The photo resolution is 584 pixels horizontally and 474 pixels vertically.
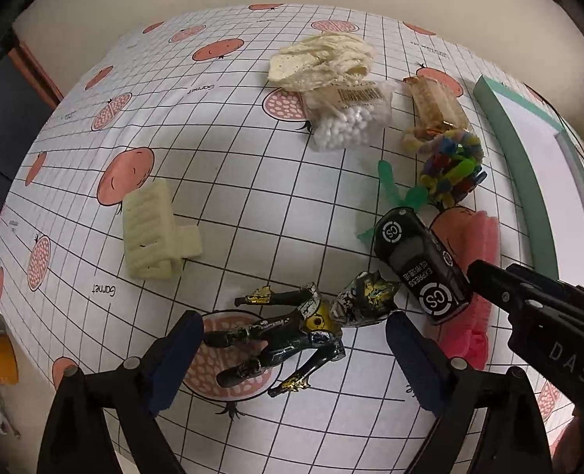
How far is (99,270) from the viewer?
0.501ft

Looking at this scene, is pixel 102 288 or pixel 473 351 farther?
pixel 102 288

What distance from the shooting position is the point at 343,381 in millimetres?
124

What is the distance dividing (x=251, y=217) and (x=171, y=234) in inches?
2.38

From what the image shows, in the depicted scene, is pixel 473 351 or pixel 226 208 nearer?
pixel 473 351

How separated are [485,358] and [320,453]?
121 mm

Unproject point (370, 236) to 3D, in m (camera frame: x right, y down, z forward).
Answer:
(0.052, -0.001, 0.152)

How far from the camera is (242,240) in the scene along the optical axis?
15.5 centimetres

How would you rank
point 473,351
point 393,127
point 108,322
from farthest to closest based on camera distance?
point 393,127
point 108,322
point 473,351

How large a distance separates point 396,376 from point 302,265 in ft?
0.310

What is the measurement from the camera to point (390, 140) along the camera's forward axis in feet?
0.582

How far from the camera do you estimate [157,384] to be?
6.0cm

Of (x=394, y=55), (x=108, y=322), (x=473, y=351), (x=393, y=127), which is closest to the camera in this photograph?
(x=473, y=351)

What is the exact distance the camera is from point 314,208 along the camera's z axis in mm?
160

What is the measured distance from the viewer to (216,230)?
158mm

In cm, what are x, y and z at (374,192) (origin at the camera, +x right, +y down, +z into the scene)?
(5.8, -3.2, 16.2)

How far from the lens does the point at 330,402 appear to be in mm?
120

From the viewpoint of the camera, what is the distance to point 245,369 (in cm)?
11.0

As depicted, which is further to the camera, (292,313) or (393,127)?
(393,127)

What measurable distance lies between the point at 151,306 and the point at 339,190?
0.508ft

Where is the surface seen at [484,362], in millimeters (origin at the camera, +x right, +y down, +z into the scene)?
(119, 75, 97)

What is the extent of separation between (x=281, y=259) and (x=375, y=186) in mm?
84

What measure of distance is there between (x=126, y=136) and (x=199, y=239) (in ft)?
0.553
